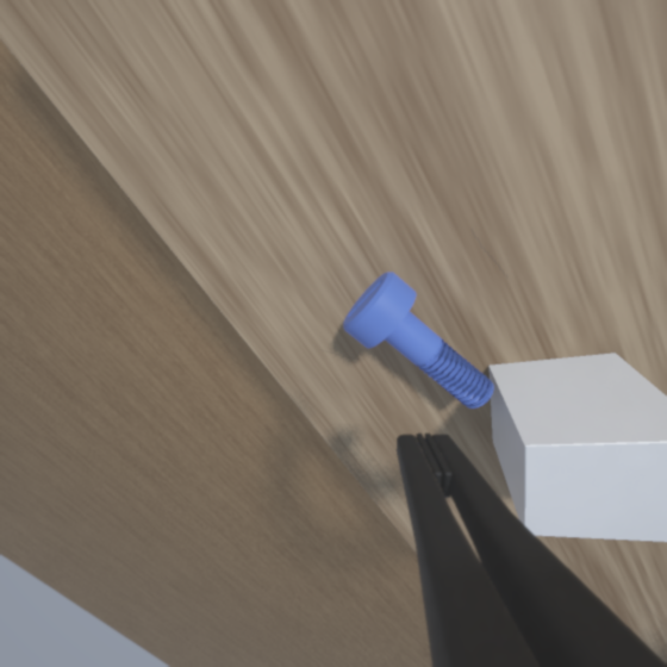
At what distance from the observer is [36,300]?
1.205m

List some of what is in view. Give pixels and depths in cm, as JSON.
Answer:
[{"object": "block", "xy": [583, 447], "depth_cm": 12.0}, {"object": "bolt", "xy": [413, 338], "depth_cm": 14.9}]

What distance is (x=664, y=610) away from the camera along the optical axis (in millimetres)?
247

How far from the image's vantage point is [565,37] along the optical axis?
0.366 ft

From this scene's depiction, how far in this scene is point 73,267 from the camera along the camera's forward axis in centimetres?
109.1

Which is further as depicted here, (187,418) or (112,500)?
(112,500)

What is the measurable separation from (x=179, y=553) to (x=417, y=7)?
2.696 meters

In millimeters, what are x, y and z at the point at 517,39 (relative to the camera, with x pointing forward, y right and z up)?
(114, 70, 111)

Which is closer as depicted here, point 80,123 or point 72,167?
point 80,123

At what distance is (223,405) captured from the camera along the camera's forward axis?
126.9 cm

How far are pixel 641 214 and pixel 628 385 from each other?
0.076 metres

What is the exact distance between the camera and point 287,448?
1312 mm

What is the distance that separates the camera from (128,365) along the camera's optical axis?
4.170 ft

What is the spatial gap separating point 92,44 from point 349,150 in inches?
5.20

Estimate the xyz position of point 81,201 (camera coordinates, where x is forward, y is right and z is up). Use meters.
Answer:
(0.964, -0.804, 0.420)

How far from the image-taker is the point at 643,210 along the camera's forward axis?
13.0 centimetres

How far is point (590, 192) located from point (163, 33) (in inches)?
7.93

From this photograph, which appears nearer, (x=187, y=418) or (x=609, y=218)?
(x=609, y=218)
